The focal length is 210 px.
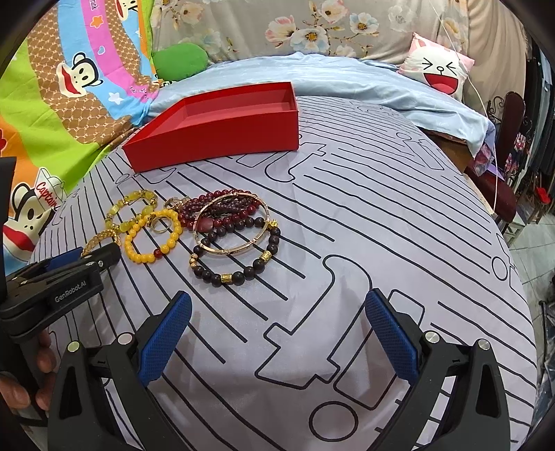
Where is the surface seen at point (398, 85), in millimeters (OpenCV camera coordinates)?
(393, -486, 496)

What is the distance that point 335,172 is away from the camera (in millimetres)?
211

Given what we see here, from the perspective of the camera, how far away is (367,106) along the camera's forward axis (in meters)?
0.379

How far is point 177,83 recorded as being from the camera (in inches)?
30.04

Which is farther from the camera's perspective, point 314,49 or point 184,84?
point 314,49

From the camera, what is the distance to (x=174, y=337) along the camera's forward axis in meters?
0.088

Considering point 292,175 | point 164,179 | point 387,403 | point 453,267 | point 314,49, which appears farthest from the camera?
point 314,49

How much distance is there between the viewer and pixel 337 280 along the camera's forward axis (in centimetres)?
13.5

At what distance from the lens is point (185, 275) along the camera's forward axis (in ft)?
0.484

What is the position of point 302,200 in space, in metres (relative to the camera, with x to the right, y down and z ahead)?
(0.021, -0.029, 0.188)

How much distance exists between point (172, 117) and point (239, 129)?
0.787ft

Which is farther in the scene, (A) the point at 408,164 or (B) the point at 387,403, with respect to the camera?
(A) the point at 408,164

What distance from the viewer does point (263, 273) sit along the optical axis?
5.66 inches

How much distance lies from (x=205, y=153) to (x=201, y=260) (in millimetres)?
153

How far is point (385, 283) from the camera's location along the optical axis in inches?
5.06

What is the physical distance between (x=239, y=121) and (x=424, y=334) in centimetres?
24.3

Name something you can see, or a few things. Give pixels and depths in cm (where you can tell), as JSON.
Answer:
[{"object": "dark bead bracelet", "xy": [239, 264]}, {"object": "blue quilt", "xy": [330, 76], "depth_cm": 50.5}, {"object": "white face pillow", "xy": [437, 69]}, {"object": "grey striped sheet", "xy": [382, 226], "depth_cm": 16.0}]

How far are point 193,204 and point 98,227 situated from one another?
0.147 m
